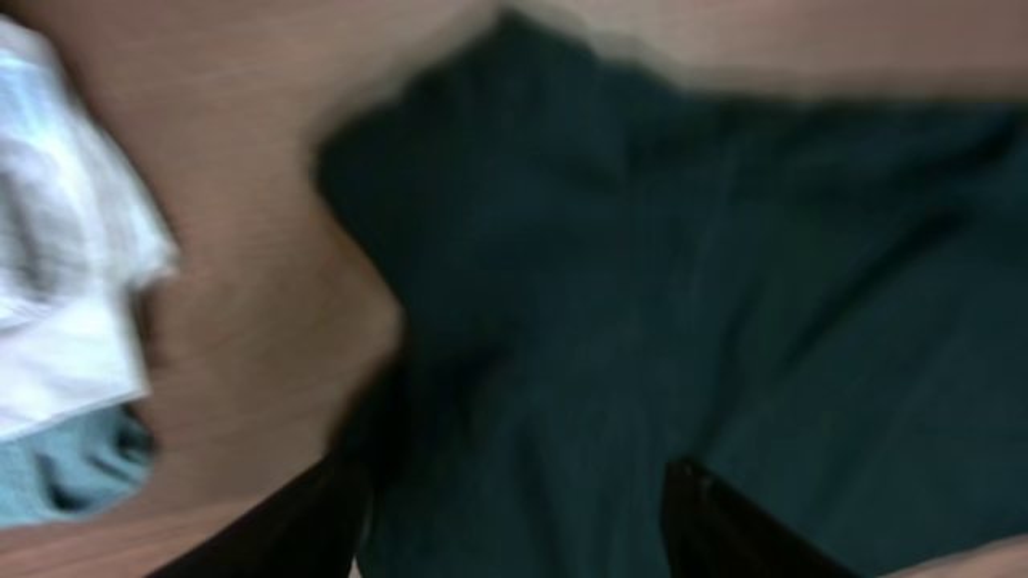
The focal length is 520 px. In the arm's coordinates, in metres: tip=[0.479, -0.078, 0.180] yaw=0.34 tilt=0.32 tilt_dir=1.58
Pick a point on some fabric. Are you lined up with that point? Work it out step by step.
Fabric: pixel (704, 273)
Going straight down, the gripper lands at: (476, 299)
Gap right in the image ~ 0.127 m
Gap up in the image ~ 0.014 m
Image right, in the arm's axes = (cos(yaw), sin(yaw)) = (cos(0.34), sin(0.34)) = (0.943, 0.333)
Image up, in the arm's axes = (-sin(yaw), cos(yaw)) = (-0.333, 0.943)
Move = gap right * image right + gap up * image up = 0.127 * (0.943, 0.333) + 0.014 * (-0.333, 0.943) = (0.115, 0.055) m
Target = tip + move = (0.479, -0.078) + (0.115, 0.055) = (0.594, -0.023) m
Distance to move = sqrt(0.115**2 + 0.055**2) = 0.127 m
Lined up (within 0.02 m)? 0.127 >= 0.02, so no
